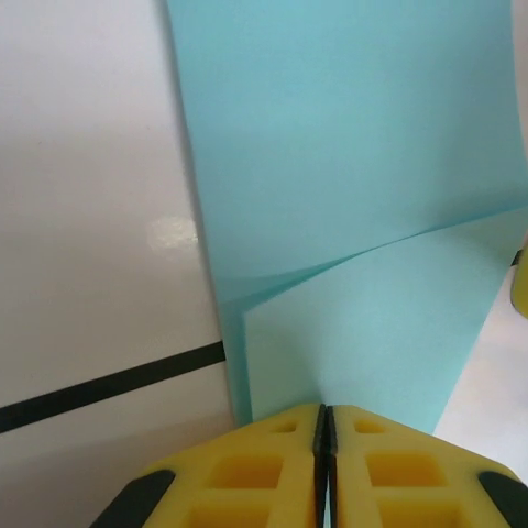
**Sideways move to line up with the paper at (343, 165), please.**
right by 0.4 cm

**I want to know how far the paper at (343, 165) is from the camera.**
9.4 cm

